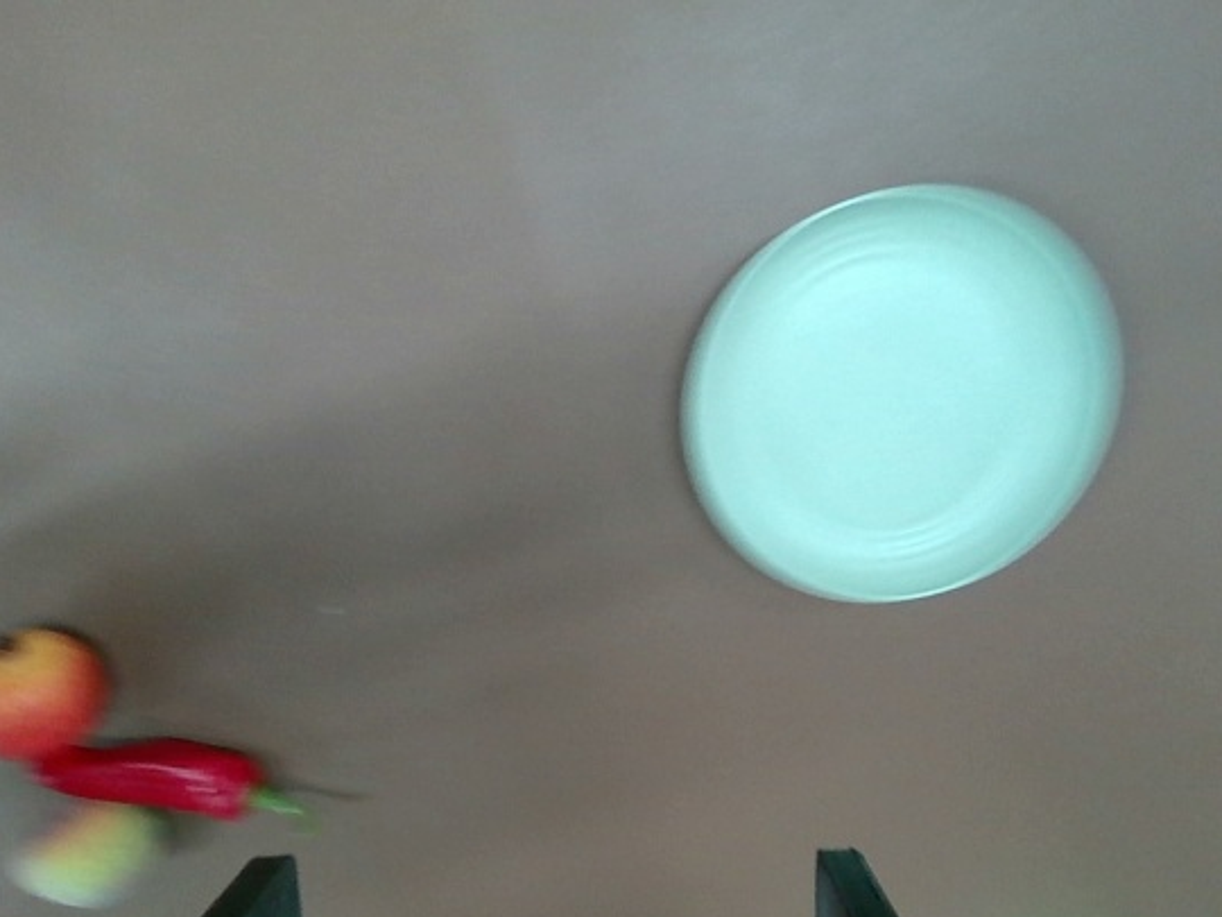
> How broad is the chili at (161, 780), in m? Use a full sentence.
The span of the chili at (161, 780) from edge to edge is 0.044 meters.
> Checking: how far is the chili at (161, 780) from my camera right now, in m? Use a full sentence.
In this image, the depth of the chili at (161, 780) is roughly 0.558 meters.
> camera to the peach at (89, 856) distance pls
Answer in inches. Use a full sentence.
The peach at (89, 856) lies at roughly 21.7 inches from the camera.
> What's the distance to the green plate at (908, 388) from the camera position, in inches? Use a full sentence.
In camera coordinates, the green plate at (908, 388) has a depth of 19.2 inches.
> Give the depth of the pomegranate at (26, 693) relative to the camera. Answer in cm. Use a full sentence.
The distance from the camera to the pomegranate at (26, 693) is 52.3 centimeters.
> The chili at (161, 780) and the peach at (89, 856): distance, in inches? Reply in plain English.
Straight-line distance, the chili at (161, 780) to the peach at (89, 856): 2.6 inches.
